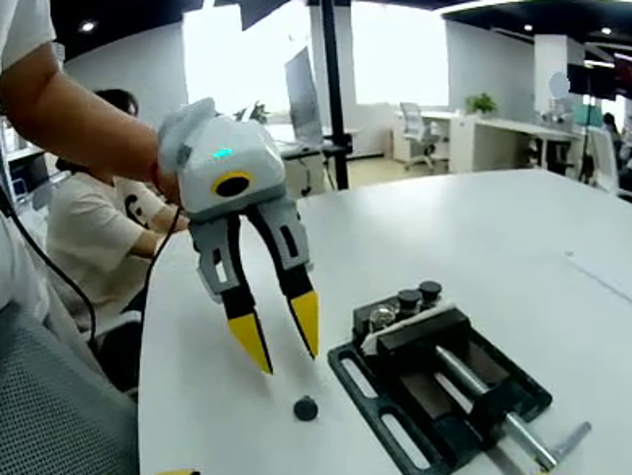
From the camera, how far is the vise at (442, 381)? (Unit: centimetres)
22.7 cm.
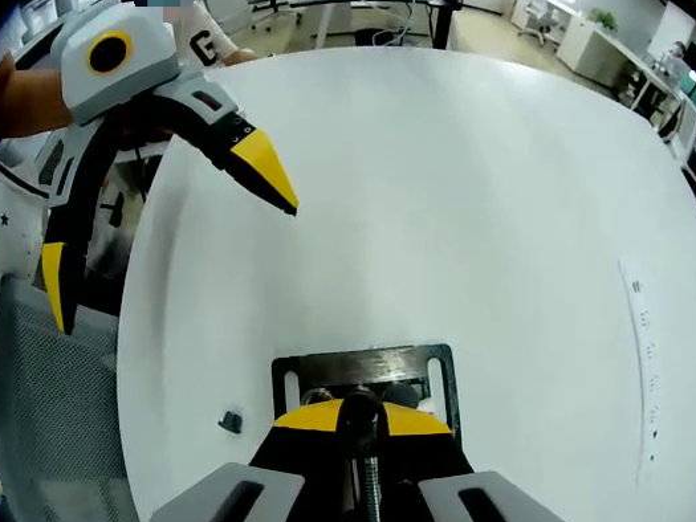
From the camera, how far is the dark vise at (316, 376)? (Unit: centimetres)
15.9 cm.
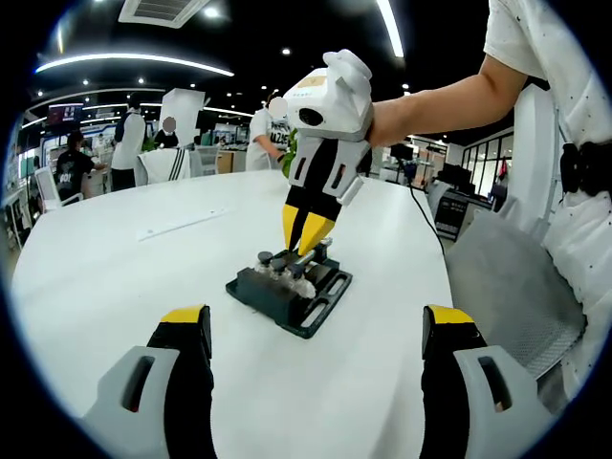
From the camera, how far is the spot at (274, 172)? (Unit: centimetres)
140.9 cm.
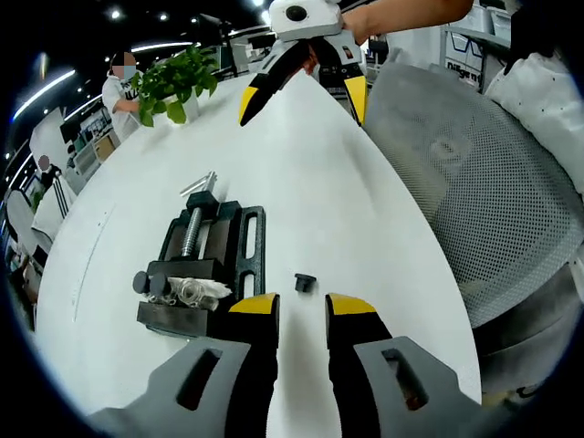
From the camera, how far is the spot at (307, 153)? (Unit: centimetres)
31.0 cm.
